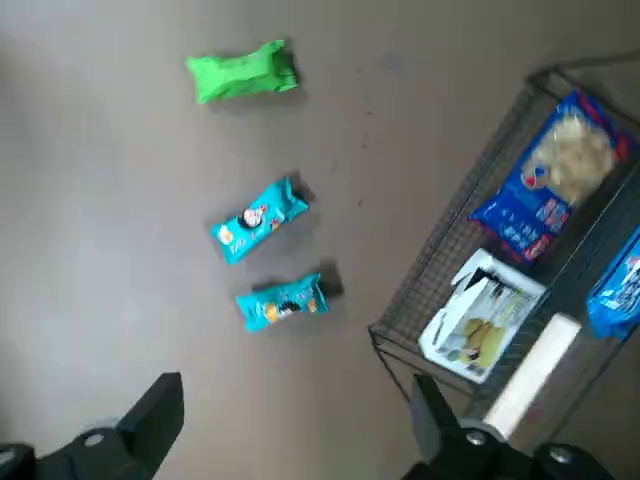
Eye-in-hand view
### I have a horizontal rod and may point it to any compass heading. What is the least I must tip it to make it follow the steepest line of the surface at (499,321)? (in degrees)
12°

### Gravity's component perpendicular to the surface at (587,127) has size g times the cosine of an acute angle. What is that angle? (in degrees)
4°

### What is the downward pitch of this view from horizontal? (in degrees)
79°

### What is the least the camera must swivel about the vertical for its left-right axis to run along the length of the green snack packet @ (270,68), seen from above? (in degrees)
9°

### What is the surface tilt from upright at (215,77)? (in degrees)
65°

